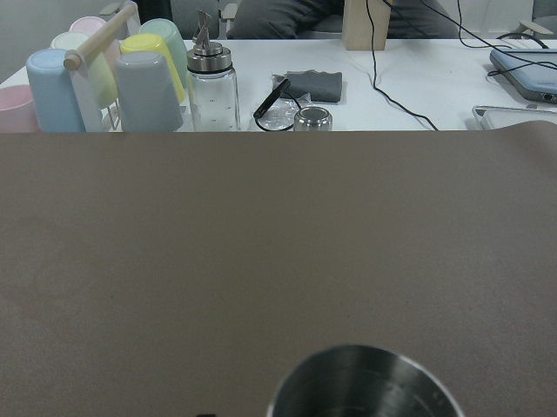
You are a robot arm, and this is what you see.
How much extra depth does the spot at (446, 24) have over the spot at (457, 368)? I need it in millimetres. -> It's 876 mm deeper.
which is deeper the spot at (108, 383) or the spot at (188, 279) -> The spot at (188, 279) is the farther one.
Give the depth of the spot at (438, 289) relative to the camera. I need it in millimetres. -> Maybe 272 mm.
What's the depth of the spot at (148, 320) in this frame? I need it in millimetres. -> Roughly 254 mm from the viewpoint.
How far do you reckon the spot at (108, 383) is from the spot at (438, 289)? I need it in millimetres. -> Estimated: 211 mm.
